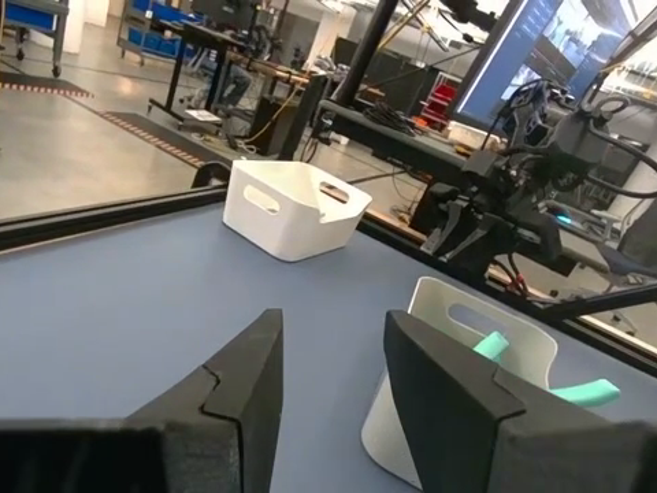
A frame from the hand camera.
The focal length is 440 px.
how far away is the spot at pixel (138, 103) from the camera in this shot
From the look of it, the spot at pixel (138, 103) is 4.347 meters from the camera.
How far would I have to move to get from the spot at pixel (656, 389) to the spot at pixel (2, 245) in a straight line?
Straight-line distance, the spot at pixel (656, 389) to the spot at pixel (2, 245): 0.790 meters.
what is distance of the spot at pixel (138, 185) to the camera
The spot at pixel (138, 185) lies at roughly 2.651 meters from the camera.
Compared with the spot at pixel (600, 364), is the spot at pixel (2, 245) closer to the camera?
Yes
The spot at pixel (379, 410) and the spot at pixel (475, 421): which of them is farther from the lens?
For the spot at pixel (379, 410) versus the spot at pixel (475, 421), the deeper object is the spot at pixel (379, 410).
Straight-line distance, the spot at pixel (138, 185) to the spot at pixel (138, 103)?
The vector from the spot at pixel (138, 185) to the spot at pixel (138, 103) has a length of 2.141 meters.
What's the camera depth reading for the spot at pixel (656, 389)?
The spot at pixel (656, 389) lies at roughly 0.622 meters from the camera.
